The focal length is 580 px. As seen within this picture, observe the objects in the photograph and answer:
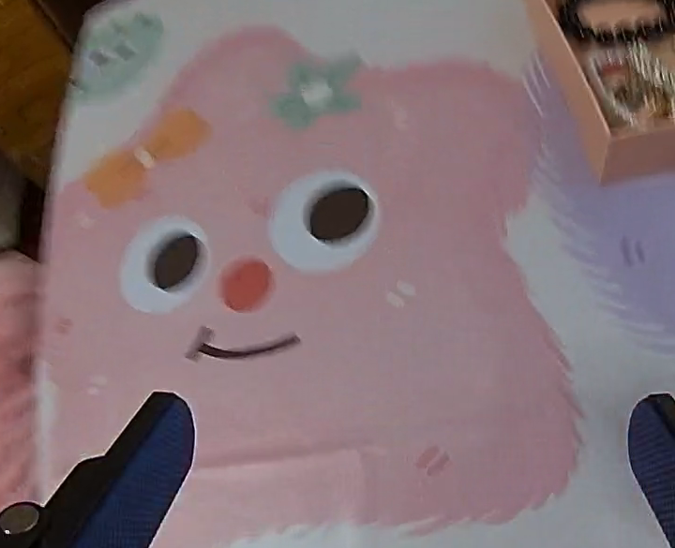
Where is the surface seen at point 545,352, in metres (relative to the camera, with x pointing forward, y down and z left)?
(0.281, 0.041, -0.106)

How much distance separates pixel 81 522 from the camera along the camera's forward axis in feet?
0.250

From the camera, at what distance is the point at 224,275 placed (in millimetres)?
355

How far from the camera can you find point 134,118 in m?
0.447

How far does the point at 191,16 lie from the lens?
490 millimetres

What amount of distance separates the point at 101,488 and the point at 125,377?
0.281 m

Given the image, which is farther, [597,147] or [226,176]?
[226,176]

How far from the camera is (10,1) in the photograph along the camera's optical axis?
0.858 metres

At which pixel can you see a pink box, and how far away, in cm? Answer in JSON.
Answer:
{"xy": [652, 162], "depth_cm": 28.8}

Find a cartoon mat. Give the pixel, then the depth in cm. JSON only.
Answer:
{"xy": [371, 340], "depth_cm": 31.1}

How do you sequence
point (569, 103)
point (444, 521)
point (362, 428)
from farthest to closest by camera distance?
point (569, 103), point (362, 428), point (444, 521)

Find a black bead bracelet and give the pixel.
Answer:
[624, 17]

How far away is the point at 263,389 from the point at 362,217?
0.116m

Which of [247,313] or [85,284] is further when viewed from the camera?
[85,284]

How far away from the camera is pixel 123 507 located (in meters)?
0.087

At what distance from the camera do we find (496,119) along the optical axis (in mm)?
349

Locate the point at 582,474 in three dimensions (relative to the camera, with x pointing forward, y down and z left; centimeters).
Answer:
(25.1, 9.9, -11.6)

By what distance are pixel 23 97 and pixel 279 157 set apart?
97.7 centimetres

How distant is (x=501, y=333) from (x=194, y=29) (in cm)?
38.0

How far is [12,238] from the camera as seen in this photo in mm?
1317
